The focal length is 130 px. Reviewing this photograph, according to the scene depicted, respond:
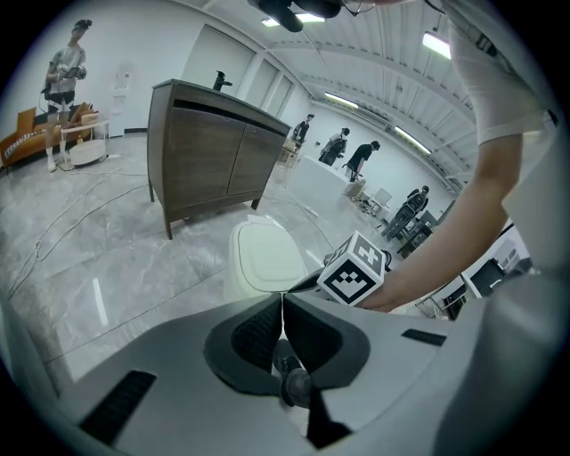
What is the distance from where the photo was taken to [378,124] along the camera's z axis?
3082 mm

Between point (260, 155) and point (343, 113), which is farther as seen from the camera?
point (343, 113)

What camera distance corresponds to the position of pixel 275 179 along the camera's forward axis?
2147 mm

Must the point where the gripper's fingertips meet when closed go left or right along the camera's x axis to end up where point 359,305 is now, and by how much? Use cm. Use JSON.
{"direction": "right", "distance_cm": 12.2}

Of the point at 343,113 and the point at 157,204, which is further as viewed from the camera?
the point at 343,113

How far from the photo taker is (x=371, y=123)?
3257 mm

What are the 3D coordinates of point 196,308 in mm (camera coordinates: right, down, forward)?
(-377, 350, 491)

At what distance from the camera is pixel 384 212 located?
392.5 cm

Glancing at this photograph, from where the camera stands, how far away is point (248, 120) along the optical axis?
1.844ft

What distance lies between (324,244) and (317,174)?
93.1 centimetres

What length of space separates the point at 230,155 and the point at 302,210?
120.3 cm

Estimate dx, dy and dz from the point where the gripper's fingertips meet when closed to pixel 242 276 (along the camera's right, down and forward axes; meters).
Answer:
(-0.096, 0.054, 0.183)

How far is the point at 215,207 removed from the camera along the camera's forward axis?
820 millimetres

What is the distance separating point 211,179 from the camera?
0.651 m

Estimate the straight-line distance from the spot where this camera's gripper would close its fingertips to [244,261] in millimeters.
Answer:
236

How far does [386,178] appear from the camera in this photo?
3812 mm

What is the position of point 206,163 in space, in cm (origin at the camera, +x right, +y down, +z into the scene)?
(-36.0, -31.9, 56.1)

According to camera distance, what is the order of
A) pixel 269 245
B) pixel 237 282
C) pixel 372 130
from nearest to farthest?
pixel 237 282 < pixel 269 245 < pixel 372 130

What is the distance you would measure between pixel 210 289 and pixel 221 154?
67.5cm

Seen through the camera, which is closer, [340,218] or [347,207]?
[340,218]

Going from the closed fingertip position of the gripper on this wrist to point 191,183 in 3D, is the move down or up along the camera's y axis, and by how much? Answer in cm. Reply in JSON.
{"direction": "up", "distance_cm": 27.8}

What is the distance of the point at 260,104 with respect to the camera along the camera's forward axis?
3216 mm

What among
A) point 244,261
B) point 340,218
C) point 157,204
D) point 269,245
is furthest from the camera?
point 340,218

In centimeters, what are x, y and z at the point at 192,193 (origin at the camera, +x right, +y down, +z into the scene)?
(-45.5, -18.6, 61.0)

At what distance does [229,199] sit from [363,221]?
117.63 inches

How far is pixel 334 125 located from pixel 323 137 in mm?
615

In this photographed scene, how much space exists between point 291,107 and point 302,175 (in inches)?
162.83
